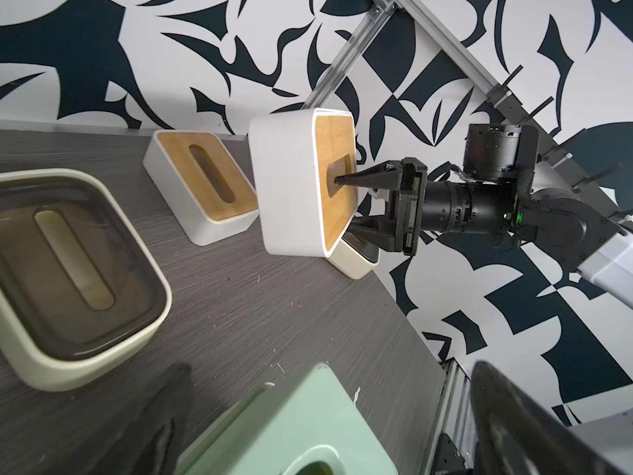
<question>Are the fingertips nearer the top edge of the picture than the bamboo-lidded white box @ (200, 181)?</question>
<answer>No.</answer>
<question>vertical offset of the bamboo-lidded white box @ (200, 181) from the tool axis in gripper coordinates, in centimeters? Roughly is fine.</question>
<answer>Go 7 cm down.</answer>
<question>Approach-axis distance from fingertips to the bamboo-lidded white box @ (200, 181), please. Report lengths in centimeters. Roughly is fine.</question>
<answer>Approx. 37 cm.</answer>
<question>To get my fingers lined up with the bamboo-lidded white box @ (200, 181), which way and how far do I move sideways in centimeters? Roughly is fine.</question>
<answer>Estimate: 20 cm left.</answer>
